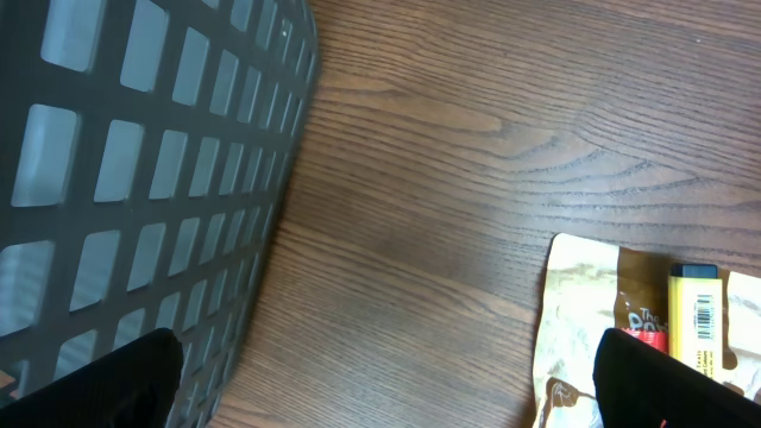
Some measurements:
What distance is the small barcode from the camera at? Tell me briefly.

The depth is 220 mm.

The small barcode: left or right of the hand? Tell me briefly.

Going by the photo, right.

